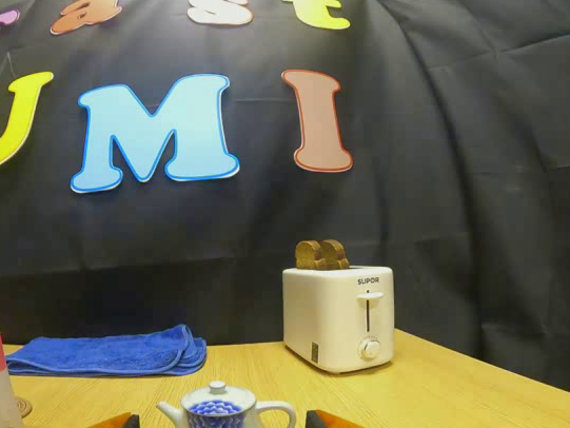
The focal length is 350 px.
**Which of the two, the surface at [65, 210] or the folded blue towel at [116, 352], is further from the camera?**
the surface at [65, 210]

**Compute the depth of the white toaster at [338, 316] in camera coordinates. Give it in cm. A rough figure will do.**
43 centimeters

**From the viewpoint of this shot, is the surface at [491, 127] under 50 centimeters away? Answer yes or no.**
no

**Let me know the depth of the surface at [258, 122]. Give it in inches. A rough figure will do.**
29 inches

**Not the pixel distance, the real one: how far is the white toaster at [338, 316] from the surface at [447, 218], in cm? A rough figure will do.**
45 centimeters

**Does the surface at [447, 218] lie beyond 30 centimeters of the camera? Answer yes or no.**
yes

